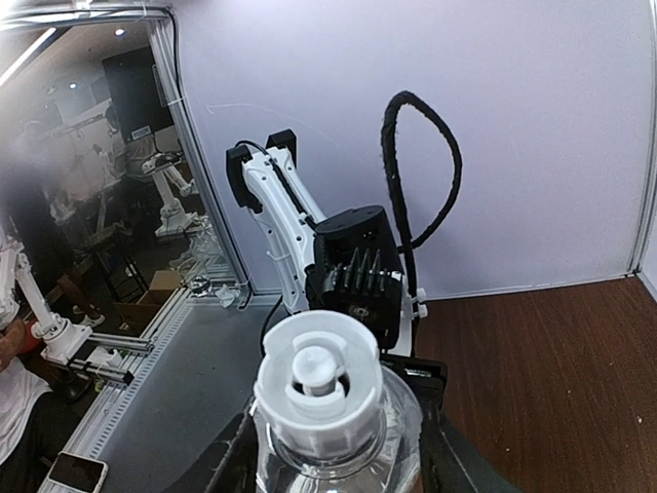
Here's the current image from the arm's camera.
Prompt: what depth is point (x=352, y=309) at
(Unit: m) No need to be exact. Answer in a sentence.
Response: The distance from the camera to point (x=352, y=309) is 0.16 meters.

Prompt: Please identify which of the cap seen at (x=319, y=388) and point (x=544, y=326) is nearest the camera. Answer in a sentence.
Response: Between the cap seen at (x=319, y=388) and point (x=544, y=326), the lens is nearest to the cap seen at (x=319, y=388).

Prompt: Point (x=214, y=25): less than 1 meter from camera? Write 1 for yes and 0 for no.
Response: 1

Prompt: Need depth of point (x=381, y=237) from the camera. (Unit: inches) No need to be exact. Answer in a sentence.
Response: From the viewpoint of this photo, point (x=381, y=237) is 10 inches away.

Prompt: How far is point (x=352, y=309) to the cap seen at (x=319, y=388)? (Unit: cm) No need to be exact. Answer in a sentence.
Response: The Euclidean distance from point (x=352, y=309) to the cap seen at (x=319, y=388) measures 9 centimeters.

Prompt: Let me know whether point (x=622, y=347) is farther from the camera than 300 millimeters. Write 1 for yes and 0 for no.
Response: 1

